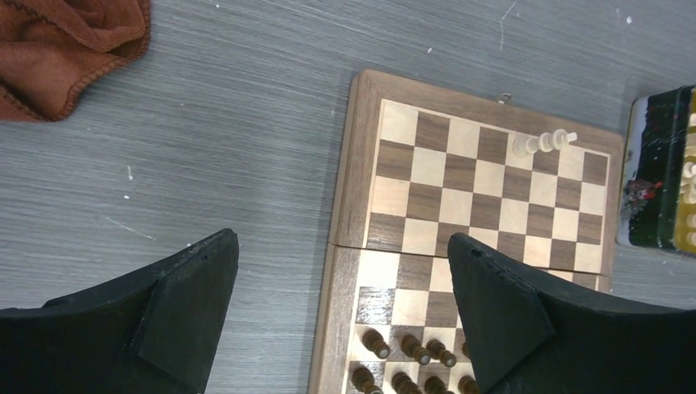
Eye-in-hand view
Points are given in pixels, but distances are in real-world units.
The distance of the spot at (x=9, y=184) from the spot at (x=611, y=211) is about 0.509 m.
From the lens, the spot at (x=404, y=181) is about 0.291 m away.
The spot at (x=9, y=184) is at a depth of 0.237 m.
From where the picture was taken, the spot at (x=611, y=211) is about 0.355 m away.
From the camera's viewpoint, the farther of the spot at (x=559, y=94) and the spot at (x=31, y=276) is the spot at (x=559, y=94).
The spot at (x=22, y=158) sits 0.239 m from the camera.
